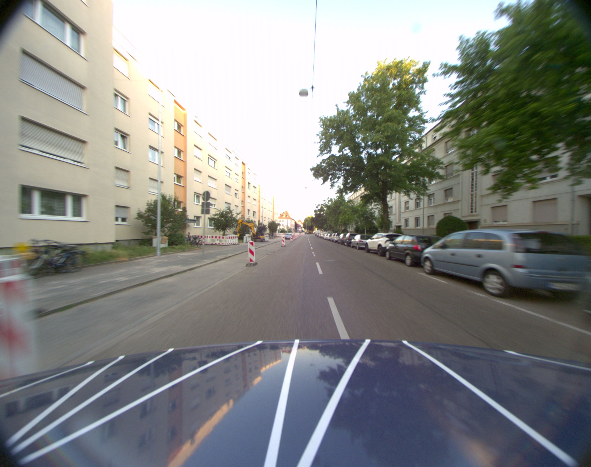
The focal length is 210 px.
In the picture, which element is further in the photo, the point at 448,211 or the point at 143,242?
the point at 448,211

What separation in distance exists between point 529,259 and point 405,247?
5.67 m

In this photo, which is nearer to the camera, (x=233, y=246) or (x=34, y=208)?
(x=34, y=208)

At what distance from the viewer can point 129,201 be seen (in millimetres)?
16119

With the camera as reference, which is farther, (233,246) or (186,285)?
(233,246)

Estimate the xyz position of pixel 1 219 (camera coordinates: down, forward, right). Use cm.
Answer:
(-54, 802, -1115)

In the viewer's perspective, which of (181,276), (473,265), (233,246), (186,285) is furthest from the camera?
(233,246)

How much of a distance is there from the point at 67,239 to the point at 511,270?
16.5 metres

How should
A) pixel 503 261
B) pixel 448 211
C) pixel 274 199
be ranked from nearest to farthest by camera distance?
pixel 503 261 < pixel 448 211 < pixel 274 199

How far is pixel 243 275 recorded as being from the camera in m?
8.62

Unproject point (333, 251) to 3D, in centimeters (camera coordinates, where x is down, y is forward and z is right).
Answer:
(153, 1791, 323)

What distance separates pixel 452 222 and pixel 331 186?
1144cm

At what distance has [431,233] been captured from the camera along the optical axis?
95.8 feet

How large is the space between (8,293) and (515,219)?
2723 centimetres

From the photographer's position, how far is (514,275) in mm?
4382

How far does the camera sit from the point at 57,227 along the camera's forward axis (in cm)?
974

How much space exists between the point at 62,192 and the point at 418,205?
38774 mm

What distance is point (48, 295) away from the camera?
5.48 metres

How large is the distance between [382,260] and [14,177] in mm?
17140

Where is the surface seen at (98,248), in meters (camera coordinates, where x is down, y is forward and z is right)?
(0.84, 11.64, -10.86)

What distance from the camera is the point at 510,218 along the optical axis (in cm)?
1785

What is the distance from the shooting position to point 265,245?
1033 inches

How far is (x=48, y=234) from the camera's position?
944 cm
